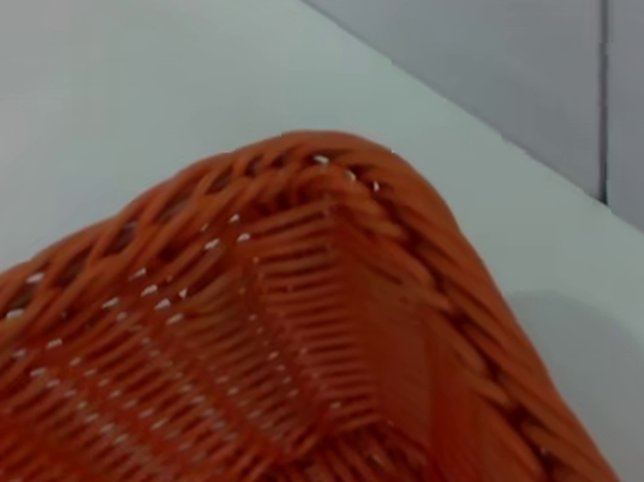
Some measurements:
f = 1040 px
Estimate how far from the lens the surface at (565, 11) is. In centimeters, please.
28.3 cm
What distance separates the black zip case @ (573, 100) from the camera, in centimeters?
This photo doesn't show any black zip case.
